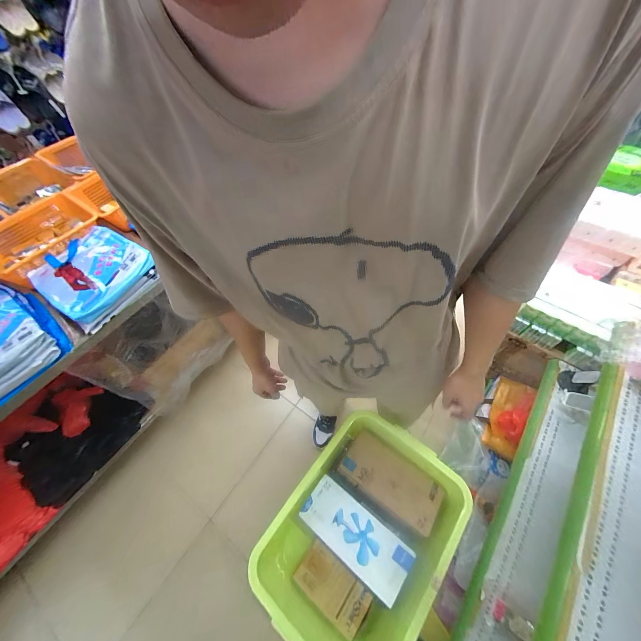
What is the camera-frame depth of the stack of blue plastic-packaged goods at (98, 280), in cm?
86.5
